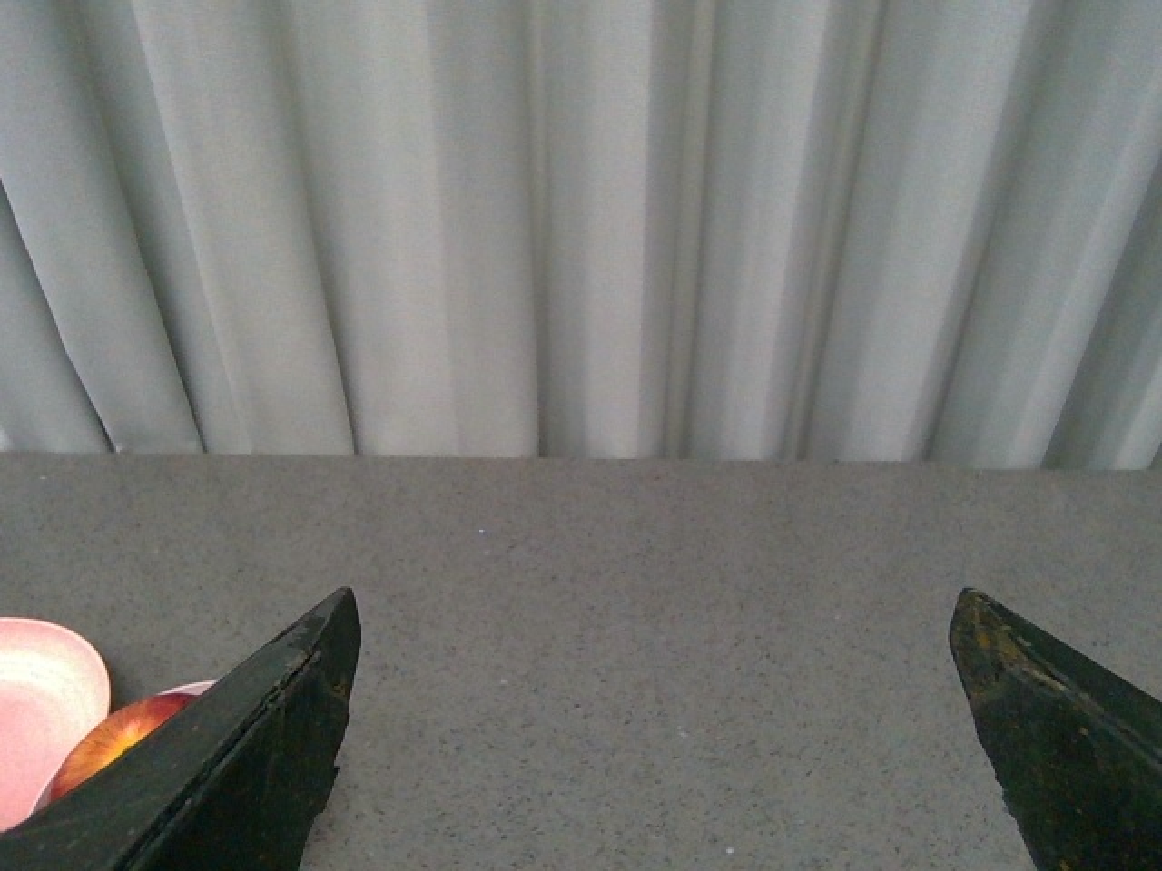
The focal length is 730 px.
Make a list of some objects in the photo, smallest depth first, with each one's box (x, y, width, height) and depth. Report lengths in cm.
1. pink plate: [0, 617, 111, 214], 44.2 cm
2. gray curtain: [0, 0, 1162, 468], 60.9 cm

